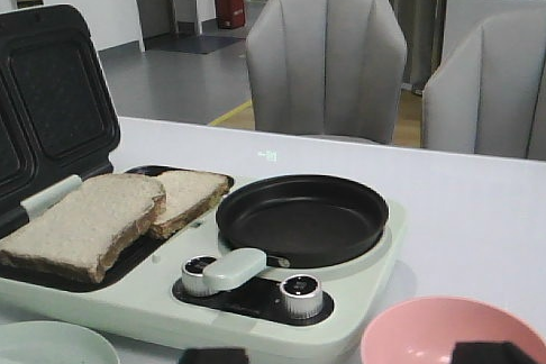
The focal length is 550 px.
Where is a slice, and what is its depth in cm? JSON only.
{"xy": [79, 236], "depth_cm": 47.7}
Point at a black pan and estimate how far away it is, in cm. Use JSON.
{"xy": [309, 219], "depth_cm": 56.2}
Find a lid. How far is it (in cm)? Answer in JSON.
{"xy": [49, 123], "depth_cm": 58.4}
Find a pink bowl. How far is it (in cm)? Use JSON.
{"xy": [409, 342], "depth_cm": 43.0}
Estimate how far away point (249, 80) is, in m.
1.720
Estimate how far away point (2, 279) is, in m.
0.462
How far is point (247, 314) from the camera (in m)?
0.420
